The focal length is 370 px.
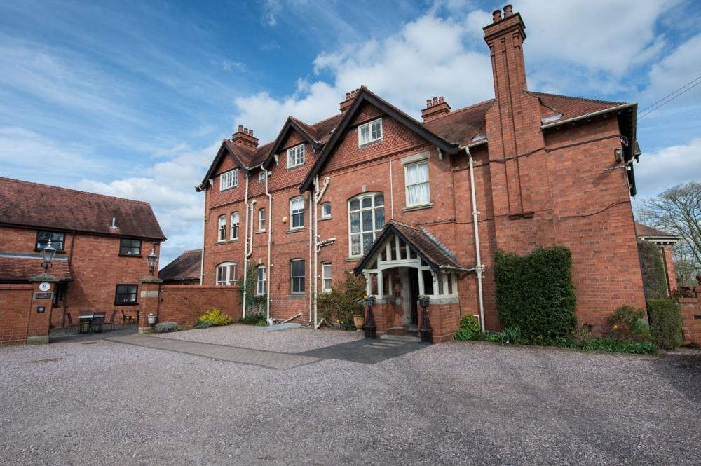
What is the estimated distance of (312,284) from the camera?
17.1 meters

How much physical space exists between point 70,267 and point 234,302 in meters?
10.7

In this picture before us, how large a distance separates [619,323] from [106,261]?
26880mm

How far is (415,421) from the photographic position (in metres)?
4.98

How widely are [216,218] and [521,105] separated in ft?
61.4

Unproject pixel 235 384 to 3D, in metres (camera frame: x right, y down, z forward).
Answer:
(-2.21, 2.90, 7.02)

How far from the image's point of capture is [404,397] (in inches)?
236

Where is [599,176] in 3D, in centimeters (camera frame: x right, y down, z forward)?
(739, -166, 1085)

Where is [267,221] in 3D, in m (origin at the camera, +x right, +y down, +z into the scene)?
(-4.59, -0.66, 20.22)

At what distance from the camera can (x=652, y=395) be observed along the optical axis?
234 inches

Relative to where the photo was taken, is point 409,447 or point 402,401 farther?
point 402,401

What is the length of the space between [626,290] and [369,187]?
9.51 m

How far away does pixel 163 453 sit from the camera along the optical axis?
413 centimetres

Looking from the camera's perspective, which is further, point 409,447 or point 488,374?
point 488,374

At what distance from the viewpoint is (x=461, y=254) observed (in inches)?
513

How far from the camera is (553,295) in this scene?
408 inches

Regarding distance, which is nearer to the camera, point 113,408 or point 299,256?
point 113,408

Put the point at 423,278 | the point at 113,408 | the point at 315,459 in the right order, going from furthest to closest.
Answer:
the point at 423,278 > the point at 113,408 > the point at 315,459

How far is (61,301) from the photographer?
69.8ft

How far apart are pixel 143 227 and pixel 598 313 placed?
27177 mm

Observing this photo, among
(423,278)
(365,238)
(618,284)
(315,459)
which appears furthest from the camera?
(365,238)

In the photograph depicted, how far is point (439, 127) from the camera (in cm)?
1577

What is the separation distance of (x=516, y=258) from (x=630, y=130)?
539 cm
